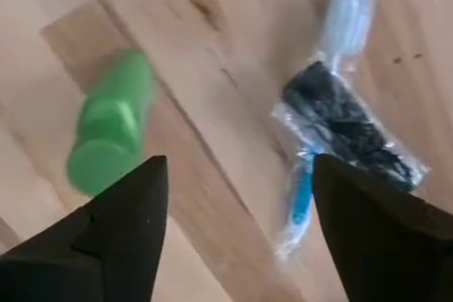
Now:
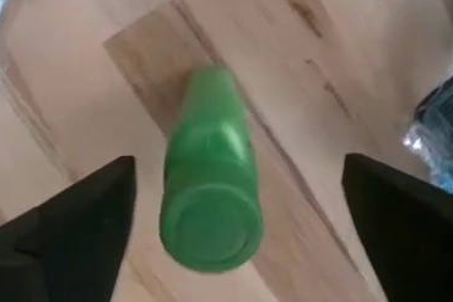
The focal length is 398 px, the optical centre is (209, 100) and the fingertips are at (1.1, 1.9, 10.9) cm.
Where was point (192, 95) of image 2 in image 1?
[105, 75]
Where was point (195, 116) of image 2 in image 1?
[101, 92]
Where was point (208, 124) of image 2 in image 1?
[109, 99]
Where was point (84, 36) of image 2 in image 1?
[23, 23]
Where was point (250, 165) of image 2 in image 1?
[135, 129]
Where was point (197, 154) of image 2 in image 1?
[98, 120]
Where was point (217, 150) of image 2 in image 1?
[113, 118]
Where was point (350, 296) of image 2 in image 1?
[244, 233]
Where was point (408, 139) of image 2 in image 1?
[275, 111]
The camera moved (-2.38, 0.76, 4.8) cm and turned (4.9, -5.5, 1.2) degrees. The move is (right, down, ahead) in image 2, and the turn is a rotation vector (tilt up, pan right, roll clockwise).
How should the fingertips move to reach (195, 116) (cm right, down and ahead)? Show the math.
In image 1: (101, 92)
Lens distortion: small
Corrected for the turn = (101, 92) rotated by (-4.9, 5.5, -1.2) degrees = (141, 128)
Disparity in x = 141 − 195 = -54 px
Pixels from centre = 141 − 209 = -68 px
Depth = (focal length × move right − pixels from centre × move ahead) ÷ disparity = (398 × (-2.38) − (-68) × 4.8) ÷ (-54) = (-947.24 − (-326.4)) ÷ (-54) = -620.84 ÷ (-54) = 11.5 cm
Right of the camera = (x − centre x) × depth ÷ focal length = (195 − 209) × 11.5 ÷ 398 = -0.4 cm
Down from the camera = (y − centre y) × depth ÷ focal length = (116 − 100) × 11.5 ÷ 398 = 0.5 cm
Offset = (right, down, depth) − fingertips = (-0.4, 0.5, 11.5) − (1.1, 1.9, 10.9) = (-1.5, -1.4, 0.6) cm
Is that point where the fingertips would close? maybe
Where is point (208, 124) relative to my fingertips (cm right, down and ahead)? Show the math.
In image 1: (109, 99)
Lens distortion: small
Corrected for the turn = (109, 99) rotated by (-4.9, 5.5, -1.2) degrees = (149, 134)
Disparity in x = 149 − 208 = -59 px
Pixels from centre = 149 − 209 = -60 px
Depth = (focal length × move right − pixels from centre × move ahead) ÷ disparity = (398 × (-2.38) − (-60) × 4.8) ÷ (-59) = (-947.24 − (-288)) ÷ (-59) = -659.24 ÷ (-59) = 11.2 cm
Right of the camera = (x − centre x) × depth ÷ focal length = (208 − 209) × 11.2 ÷ 398 = 0.0 cm
Down from the camera = (y − centre y) × depth ÷ focal length = (124 − 100) × 11.2 ÷ 398 = 0.7 cm
Offset = (right, down, depth) − fingertips = (0.0, 0.7, 11.2) − (1.1, 1.9, 10.9) = (-1.1, -1.2, 0.3) cm
Is that point where the fingertips would close? maybe
